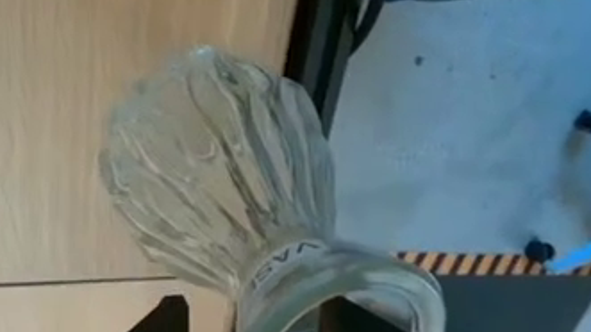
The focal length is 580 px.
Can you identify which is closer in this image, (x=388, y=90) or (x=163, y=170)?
(x=163, y=170)

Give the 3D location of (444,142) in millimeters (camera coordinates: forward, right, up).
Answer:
(1341, 315, 49)

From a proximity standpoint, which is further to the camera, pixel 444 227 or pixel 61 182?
pixel 444 227

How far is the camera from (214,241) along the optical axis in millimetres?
120

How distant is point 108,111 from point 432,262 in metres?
1.408

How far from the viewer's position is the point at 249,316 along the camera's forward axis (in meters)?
0.103

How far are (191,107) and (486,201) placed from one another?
4.721ft

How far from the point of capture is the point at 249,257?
0.381ft

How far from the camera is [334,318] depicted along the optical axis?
9.6cm

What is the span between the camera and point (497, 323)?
5.613 feet

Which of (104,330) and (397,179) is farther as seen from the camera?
(397,179)

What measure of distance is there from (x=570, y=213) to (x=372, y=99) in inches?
28.79

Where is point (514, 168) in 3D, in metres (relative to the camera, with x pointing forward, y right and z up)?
(1.466, 0.507, -0.011)

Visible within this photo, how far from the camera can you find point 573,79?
1.411m

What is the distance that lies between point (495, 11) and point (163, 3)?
1.180 meters

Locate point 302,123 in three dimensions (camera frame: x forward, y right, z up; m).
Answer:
(0.131, 0.001, 0.009)

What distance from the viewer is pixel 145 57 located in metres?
0.173

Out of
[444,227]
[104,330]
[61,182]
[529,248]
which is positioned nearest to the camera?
[61,182]

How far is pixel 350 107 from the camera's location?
120.5 cm

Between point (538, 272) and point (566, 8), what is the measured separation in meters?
0.716

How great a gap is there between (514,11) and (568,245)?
2.407ft

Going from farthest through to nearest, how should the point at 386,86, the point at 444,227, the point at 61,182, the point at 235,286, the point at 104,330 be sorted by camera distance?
the point at 444,227 > the point at 386,86 > the point at 104,330 > the point at 61,182 > the point at 235,286

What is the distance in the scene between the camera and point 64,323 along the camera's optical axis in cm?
25.2
